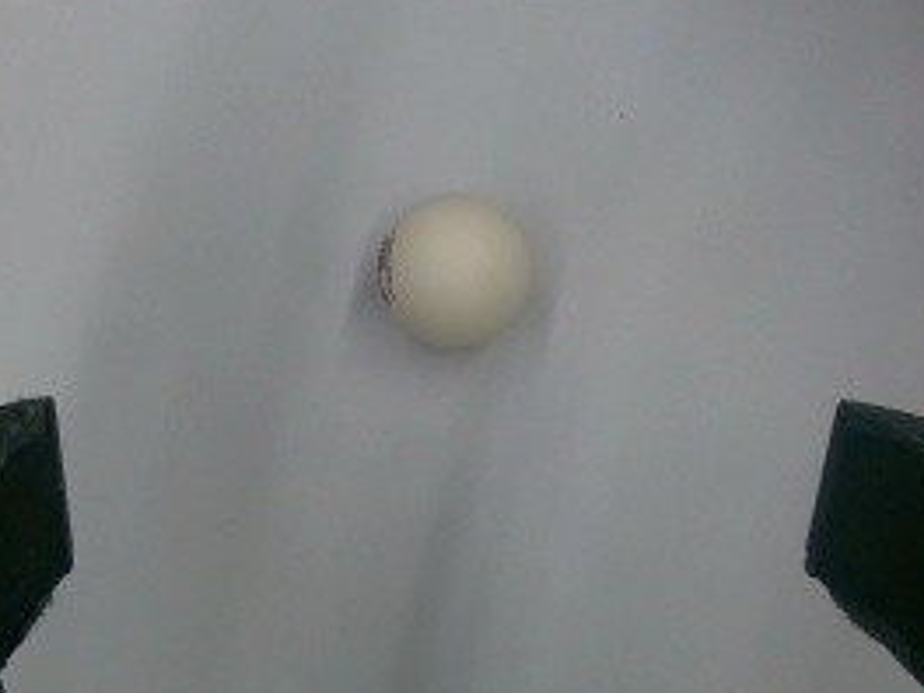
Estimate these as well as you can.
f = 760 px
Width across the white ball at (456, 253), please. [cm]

I'd put it at 3.8 cm.

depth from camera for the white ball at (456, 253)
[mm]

Roughly 187 mm from the viewpoint.

